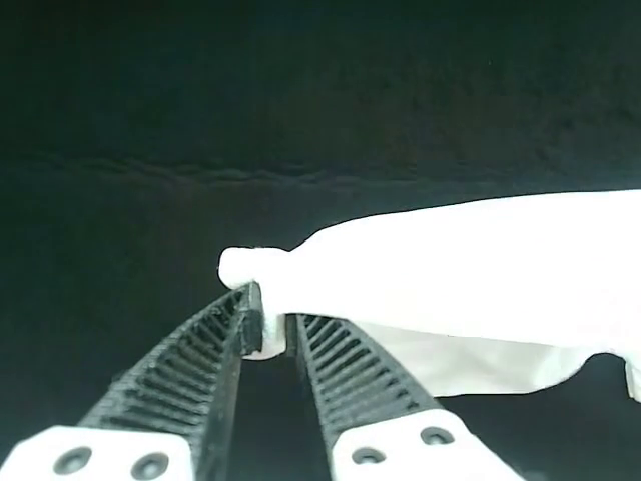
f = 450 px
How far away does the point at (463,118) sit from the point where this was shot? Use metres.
That's 0.284 m.
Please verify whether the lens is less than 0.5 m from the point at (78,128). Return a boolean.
true
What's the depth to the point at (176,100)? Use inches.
It's 11.1 in away.
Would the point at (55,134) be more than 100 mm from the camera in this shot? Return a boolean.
true
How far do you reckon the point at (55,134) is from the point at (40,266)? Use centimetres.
Just about 8.3 cm.
